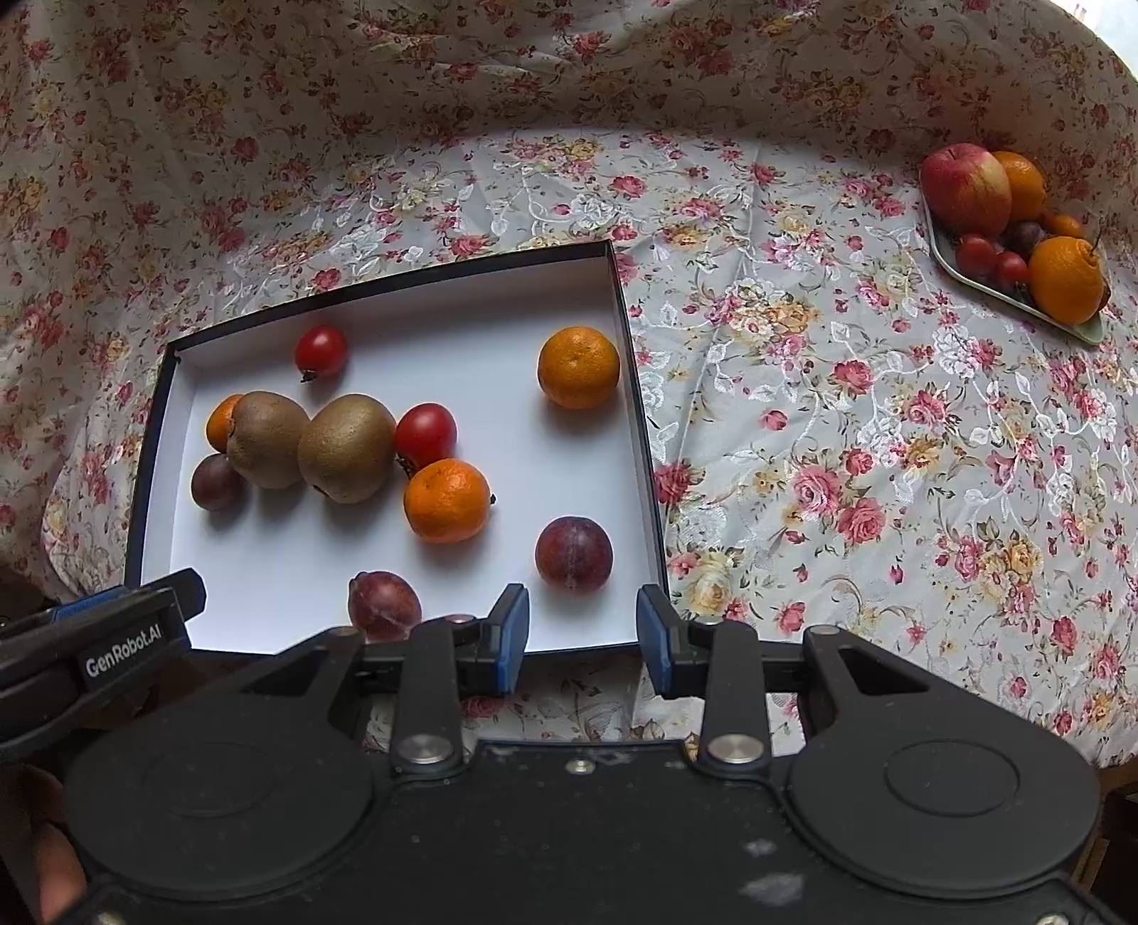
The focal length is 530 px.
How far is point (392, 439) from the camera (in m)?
0.259
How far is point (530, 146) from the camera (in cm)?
36.8
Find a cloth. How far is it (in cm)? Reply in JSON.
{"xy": [883, 454], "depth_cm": 25.8}
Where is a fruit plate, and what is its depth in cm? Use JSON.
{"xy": [456, 335], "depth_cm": 30.2}
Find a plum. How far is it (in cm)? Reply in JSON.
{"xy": [575, 551], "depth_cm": 22.5}
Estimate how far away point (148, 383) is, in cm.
32.8
